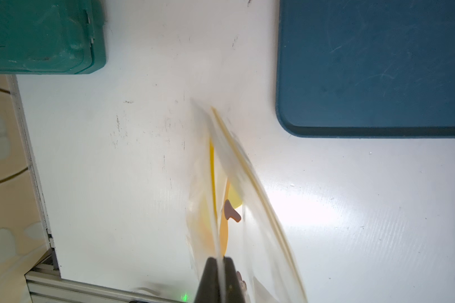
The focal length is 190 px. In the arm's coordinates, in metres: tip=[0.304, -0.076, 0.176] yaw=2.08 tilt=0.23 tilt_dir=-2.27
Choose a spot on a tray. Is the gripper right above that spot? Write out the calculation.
Tray: at (374, 81)
Where the gripper would land: (230, 168)
Error right in the picture ≈ 0.153 m
Error up in the picture ≈ 0.099 m
Picture right, in the arm's axes = (cos(yaw), sin(yaw)) = (cos(2.08), sin(2.08)) = (-0.487, 0.873)
Picture up, in the arm's axes = (-sin(yaw), cos(yaw)) = (-0.873, -0.487)
Move = error right × picture right + error up × picture up = 0.153 × (-0.487, 0.873) + 0.099 × (-0.873, -0.487) = (-0.161, 0.085) m
New position = tip + move = (0.304, -0.076) + (-0.161, 0.085) = (0.143, 0.009) m
Length of the move = √((-0.161)² + 0.085²) = 0.182 m
Lined up (within 0.02 m)? 0.182 ≥ 0.02, so no
